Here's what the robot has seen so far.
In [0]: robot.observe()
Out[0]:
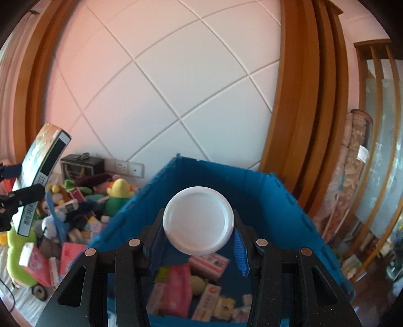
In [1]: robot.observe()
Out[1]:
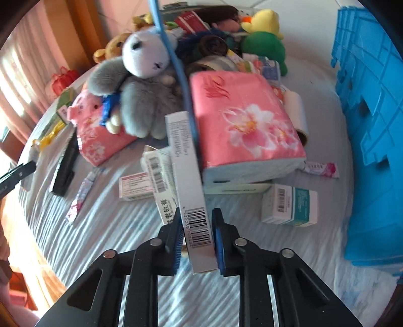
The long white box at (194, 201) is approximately 0.7 in in width.
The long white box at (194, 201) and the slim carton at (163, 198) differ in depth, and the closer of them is the long white box.
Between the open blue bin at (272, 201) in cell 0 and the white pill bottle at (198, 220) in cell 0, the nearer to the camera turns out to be the white pill bottle.
